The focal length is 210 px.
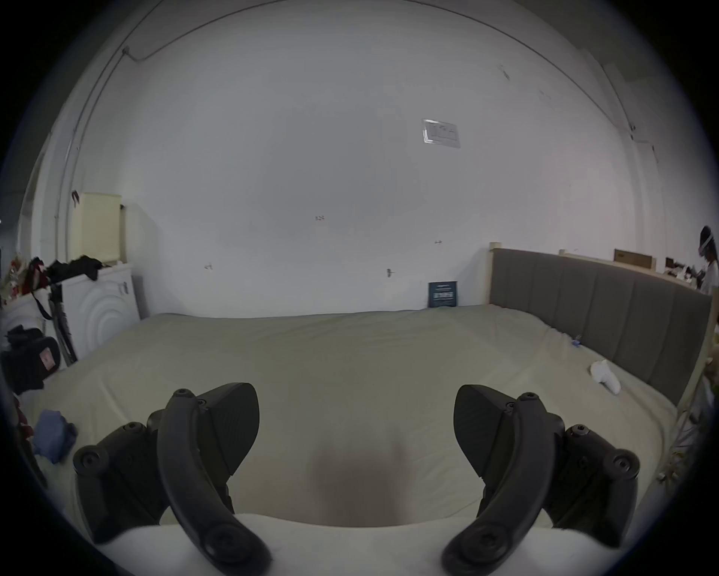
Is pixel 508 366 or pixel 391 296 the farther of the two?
pixel 391 296

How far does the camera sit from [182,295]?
0.995 m

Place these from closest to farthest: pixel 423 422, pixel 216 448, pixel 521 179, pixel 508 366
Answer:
pixel 216 448 < pixel 423 422 < pixel 508 366 < pixel 521 179

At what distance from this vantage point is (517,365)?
0.477 metres

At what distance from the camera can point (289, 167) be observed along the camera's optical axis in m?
0.920

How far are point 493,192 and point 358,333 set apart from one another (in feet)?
3.670

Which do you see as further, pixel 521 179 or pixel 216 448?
pixel 521 179

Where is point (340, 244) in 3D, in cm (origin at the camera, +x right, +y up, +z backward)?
(-9.7, 21.7, -103.0)

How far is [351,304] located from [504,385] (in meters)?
0.808

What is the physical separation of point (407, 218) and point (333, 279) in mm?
491

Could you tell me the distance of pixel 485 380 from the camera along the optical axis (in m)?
0.452

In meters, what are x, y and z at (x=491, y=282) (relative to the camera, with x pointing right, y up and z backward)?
(0.731, 0.033, -1.036)

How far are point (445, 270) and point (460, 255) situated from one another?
12.8 cm

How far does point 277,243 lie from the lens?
0.997m

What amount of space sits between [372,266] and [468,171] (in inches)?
30.99

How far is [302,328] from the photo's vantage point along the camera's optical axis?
33.25 inches

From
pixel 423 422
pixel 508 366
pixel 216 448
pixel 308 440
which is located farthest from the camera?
pixel 508 366

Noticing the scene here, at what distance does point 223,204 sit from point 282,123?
53.5 cm

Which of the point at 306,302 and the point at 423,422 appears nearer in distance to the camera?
the point at 423,422

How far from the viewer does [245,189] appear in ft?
3.017

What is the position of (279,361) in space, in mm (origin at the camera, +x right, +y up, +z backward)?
(-241, -221, -591)

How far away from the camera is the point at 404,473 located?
0.253 meters

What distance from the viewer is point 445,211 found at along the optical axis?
103.8 centimetres
